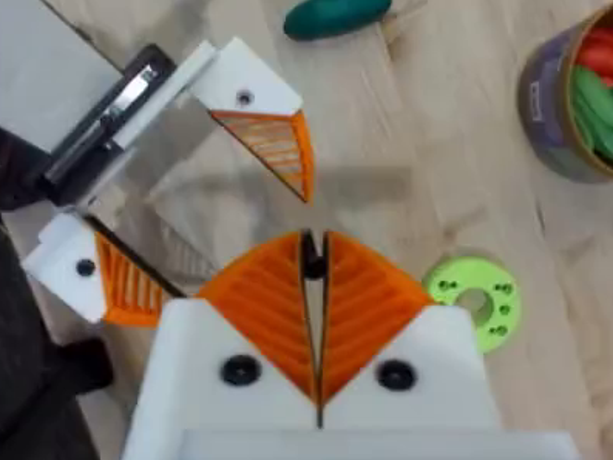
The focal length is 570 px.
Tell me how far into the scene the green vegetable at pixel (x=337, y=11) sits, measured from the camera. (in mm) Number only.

450

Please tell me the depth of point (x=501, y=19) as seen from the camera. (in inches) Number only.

19.3

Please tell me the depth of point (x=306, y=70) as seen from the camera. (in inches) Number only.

19.0

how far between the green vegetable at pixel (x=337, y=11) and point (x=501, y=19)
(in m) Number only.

0.150

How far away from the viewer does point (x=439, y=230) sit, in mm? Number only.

509

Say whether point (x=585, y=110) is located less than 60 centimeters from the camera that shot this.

Yes.

